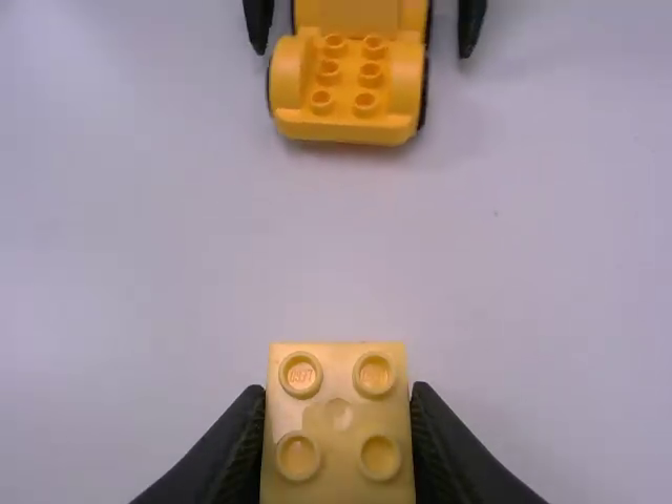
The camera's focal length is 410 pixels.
Question: dist pixel (0, 293) to pixel (231, 415)?
Options: 126 mm | 24 mm | 42 mm | 73 mm
Answer: 126 mm

Question: dist pixel (586, 407) to pixel (98, 464)?
Options: 143 mm | 584 mm | 289 mm
Answer: 143 mm

Question: dist pixel (435, 186) to pixel (470, 333)?
Options: 95 mm | 35 mm | 58 mm | 21 mm
Answer: 58 mm

